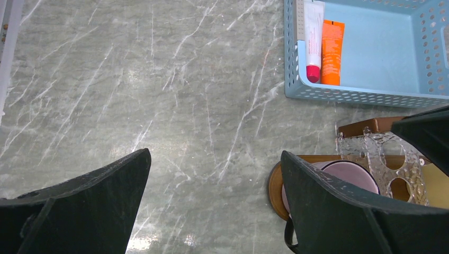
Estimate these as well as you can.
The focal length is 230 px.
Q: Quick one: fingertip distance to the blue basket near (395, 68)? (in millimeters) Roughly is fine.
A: 448 mm.
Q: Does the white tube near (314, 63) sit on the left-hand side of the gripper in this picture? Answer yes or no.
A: No.
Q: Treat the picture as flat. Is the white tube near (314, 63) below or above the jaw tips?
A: Above.
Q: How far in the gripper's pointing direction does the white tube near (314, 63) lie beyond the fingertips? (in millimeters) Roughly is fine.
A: 234 mm.
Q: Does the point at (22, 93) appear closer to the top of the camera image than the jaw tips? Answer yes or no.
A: Yes.
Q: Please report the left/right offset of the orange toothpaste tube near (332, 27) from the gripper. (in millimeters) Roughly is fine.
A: Right: 197 mm.
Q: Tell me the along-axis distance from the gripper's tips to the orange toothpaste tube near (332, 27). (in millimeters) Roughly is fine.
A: 315 mm.
